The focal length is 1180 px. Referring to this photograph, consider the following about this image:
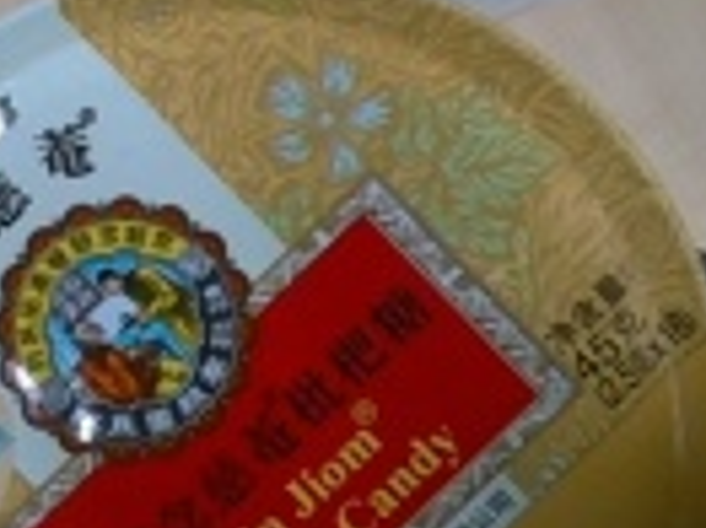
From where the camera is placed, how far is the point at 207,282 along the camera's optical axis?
0.259 feet

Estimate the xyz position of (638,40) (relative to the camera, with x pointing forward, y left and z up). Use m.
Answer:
(0.256, -0.057, 0.046)

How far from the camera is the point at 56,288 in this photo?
0.253 feet

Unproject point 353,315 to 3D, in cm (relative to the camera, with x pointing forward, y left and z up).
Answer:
(8.1, 0.0, -0.3)

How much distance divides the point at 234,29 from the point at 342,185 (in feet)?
0.042

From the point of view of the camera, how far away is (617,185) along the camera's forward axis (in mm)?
84

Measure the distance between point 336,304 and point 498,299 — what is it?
0.011 meters

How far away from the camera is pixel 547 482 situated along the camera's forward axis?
3.30 inches

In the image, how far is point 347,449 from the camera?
0.265 ft

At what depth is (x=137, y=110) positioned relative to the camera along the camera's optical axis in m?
0.078

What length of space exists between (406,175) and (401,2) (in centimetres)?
1.2

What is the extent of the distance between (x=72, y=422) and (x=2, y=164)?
0.018 metres

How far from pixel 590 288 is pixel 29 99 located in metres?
0.040

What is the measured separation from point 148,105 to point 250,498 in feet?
0.090

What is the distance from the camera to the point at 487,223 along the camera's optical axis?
0.270 feet

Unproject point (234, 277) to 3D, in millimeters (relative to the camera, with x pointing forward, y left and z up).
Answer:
(79, 8, -1)

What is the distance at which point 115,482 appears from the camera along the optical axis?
3.07 inches

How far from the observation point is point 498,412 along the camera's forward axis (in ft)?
0.272
